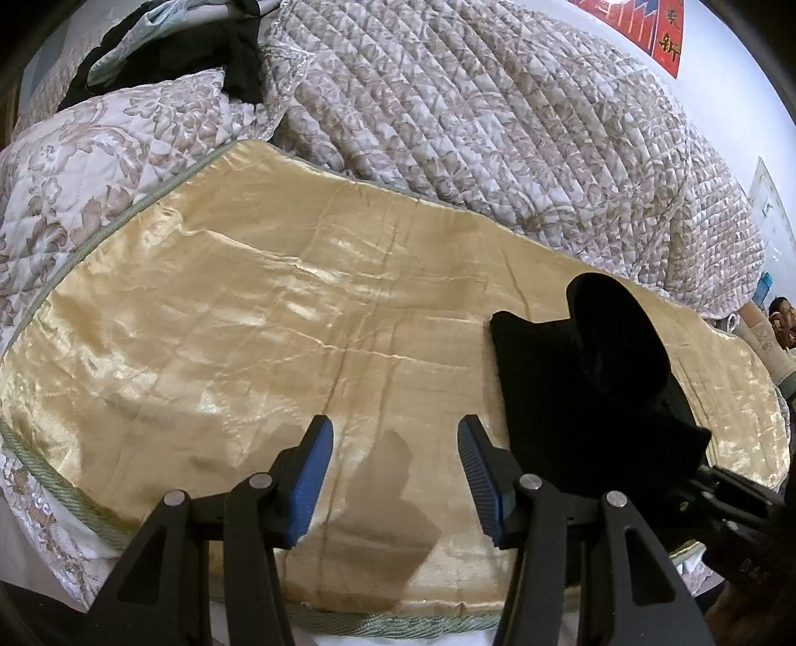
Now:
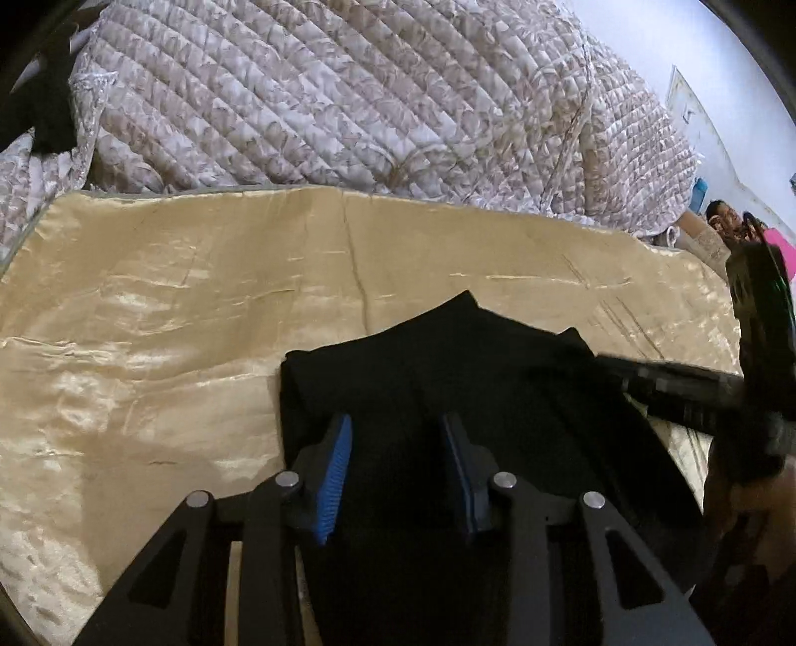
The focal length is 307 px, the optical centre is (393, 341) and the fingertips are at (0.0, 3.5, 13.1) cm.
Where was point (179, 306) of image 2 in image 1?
[390, 266]
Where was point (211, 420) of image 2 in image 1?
[443, 341]
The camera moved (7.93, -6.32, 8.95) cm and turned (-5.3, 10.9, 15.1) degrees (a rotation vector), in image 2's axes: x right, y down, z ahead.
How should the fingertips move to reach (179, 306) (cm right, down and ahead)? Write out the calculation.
Match in image 1: (390, 266)
Lens distortion: too large to triangulate
Depth ≈ 18.2 cm
Right of the camera ≈ -15.5 cm
Down from the camera ≈ -2.5 cm
From the fingertips = (right, down, depth) − fingertips = (-15.5, -2.5, 18.2) − (0.0, 3.5, 13.1) = (-15.5, -6.0, 5.1) cm
Would closing now pinch that exact spot? no
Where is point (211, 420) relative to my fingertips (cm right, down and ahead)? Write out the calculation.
Match in image 1: (443, 341)
Lens distortion: too large to triangulate
Depth ≈ 12.9 cm
Right of the camera ≈ -9.0 cm
Down from the camera ≈ 3.9 cm
From the fingertips = (right, down, depth) − fingertips = (-9.0, 3.9, 12.9) − (0.0, 3.5, 13.1) = (-9.0, 0.4, -0.2) cm
Would closing now pinch that exact spot? no
